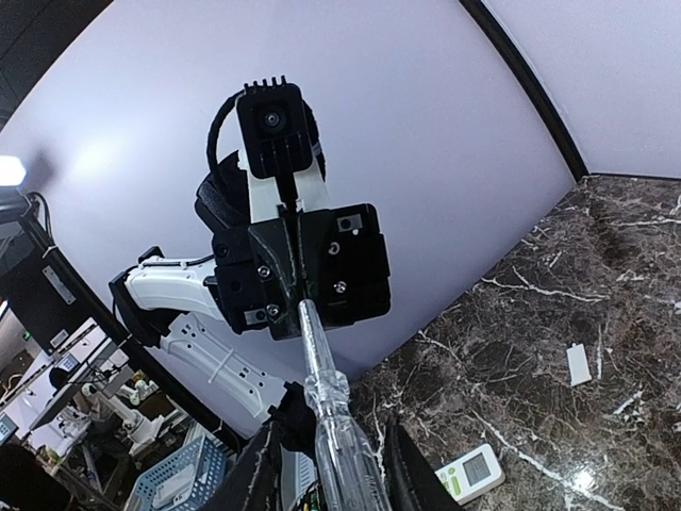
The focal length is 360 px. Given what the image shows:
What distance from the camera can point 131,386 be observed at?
1100mm

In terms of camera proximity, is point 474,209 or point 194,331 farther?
point 474,209

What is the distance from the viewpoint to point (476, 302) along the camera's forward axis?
629 millimetres

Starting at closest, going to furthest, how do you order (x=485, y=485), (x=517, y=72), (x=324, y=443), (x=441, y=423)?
1. (x=324, y=443)
2. (x=485, y=485)
3. (x=441, y=423)
4. (x=517, y=72)

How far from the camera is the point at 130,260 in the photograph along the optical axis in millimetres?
648

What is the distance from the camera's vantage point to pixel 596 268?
455 mm

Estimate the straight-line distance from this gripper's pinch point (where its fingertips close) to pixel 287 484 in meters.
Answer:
0.571

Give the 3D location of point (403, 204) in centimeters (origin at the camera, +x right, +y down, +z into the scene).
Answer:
(14.0, -9.8, 68.1)

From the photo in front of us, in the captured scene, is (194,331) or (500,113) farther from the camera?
(500,113)

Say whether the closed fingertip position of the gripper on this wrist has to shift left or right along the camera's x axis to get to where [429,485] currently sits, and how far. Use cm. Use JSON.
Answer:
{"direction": "right", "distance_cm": 2.0}

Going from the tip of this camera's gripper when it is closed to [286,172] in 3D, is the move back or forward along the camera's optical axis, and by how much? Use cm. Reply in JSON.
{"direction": "forward", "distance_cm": 10.7}

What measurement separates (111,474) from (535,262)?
3.699 metres

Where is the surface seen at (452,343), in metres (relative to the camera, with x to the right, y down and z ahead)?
(0.208, 0.148, 0.584)

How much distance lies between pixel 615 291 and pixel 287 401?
48.9 centimetres

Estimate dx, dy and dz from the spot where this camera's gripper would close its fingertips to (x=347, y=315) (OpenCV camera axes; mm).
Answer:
(9, -18, 111)

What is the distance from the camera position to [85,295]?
63.8 centimetres

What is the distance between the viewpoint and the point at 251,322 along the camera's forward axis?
225mm

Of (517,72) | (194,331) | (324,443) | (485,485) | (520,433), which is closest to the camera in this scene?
(324,443)

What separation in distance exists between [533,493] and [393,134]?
608 millimetres

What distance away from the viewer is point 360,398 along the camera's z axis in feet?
2.087

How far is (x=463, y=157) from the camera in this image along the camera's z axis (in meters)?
0.675

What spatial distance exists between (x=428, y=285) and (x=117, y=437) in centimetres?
323.2

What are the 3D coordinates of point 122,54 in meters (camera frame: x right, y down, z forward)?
(-0.409, -0.397, 0.564)

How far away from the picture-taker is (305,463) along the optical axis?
0.564m

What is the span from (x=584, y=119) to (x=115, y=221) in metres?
0.972

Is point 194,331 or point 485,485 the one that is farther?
point 194,331

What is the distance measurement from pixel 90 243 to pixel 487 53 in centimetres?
91.2
